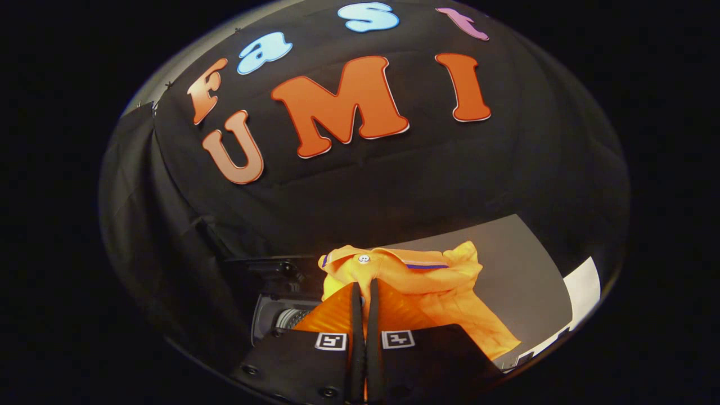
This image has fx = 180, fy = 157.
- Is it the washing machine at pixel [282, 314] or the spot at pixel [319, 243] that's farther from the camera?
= spot at pixel [319, 243]
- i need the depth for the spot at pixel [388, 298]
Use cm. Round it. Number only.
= 11
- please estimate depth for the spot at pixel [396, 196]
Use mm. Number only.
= 642
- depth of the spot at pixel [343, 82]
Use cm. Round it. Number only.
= 40
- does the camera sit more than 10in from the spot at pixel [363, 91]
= Yes.
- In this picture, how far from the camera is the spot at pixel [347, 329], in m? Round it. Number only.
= 0.08
